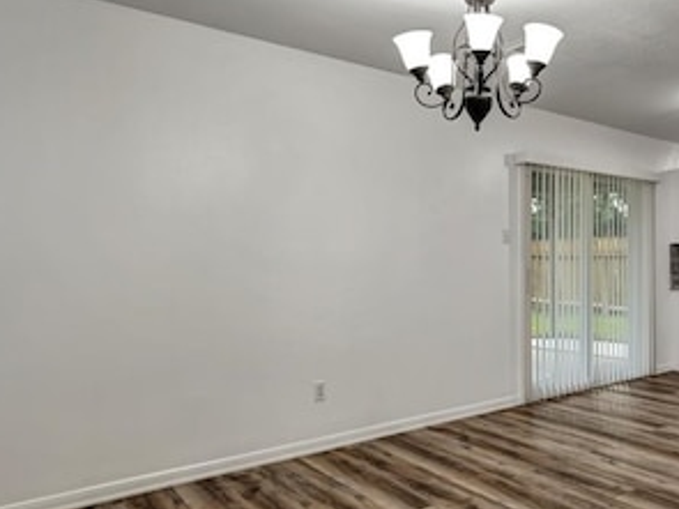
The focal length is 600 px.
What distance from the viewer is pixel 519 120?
496 centimetres

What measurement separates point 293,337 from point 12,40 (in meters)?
2.09

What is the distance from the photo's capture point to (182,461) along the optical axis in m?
3.62

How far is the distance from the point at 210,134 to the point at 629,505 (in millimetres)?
3039

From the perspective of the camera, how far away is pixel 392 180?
432cm

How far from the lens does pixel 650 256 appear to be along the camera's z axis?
5903mm

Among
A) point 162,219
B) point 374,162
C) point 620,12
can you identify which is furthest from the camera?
point 374,162

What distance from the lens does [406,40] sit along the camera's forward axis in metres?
2.53

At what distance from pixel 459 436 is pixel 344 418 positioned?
32.3 inches

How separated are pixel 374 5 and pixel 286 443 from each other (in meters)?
2.63

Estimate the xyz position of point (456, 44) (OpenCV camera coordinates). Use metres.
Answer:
(0.75, -1.28, 3.65)

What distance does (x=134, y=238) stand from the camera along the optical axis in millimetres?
3517

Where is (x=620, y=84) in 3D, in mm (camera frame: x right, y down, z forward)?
(2143, -1292, 4254)

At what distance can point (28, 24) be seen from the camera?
331 centimetres

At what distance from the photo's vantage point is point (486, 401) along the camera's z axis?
4731 millimetres

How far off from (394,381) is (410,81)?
7.15 feet

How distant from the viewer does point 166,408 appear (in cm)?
359

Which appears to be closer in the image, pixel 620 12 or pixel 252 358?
pixel 620 12

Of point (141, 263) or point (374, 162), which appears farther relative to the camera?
point (374, 162)

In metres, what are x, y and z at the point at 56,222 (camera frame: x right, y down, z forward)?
(-1.33, -0.15, 3.34)

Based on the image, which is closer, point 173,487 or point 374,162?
point 173,487

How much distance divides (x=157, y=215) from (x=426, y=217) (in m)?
1.85

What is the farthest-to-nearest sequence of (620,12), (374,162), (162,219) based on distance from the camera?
(374,162) > (162,219) > (620,12)
